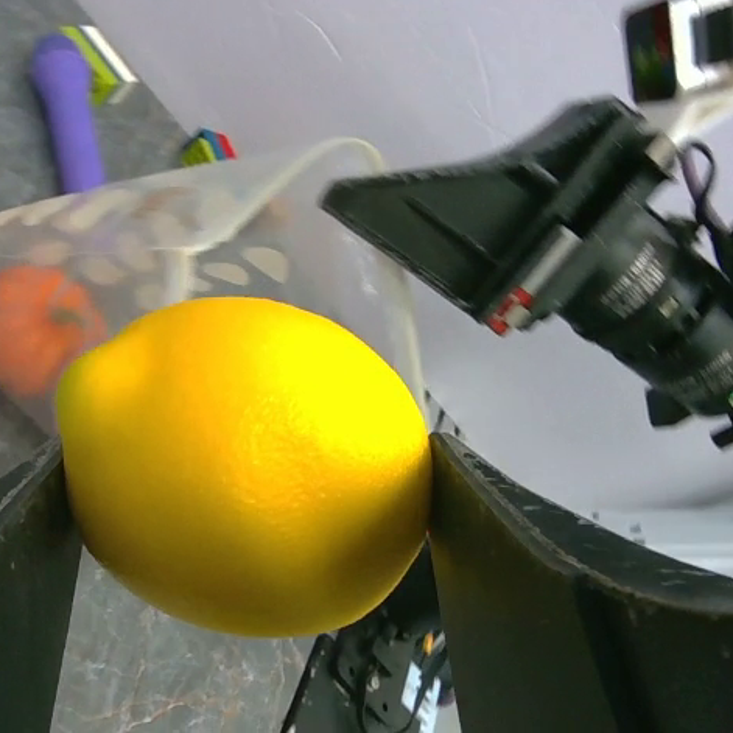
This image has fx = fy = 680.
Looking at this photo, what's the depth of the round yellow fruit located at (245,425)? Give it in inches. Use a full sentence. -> The round yellow fruit located at (245,425) sits 4.5 in from the camera.
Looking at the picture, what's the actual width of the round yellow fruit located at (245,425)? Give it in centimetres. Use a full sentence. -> Width-wise, the round yellow fruit located at (245,425) comes in at 6.8 cm.
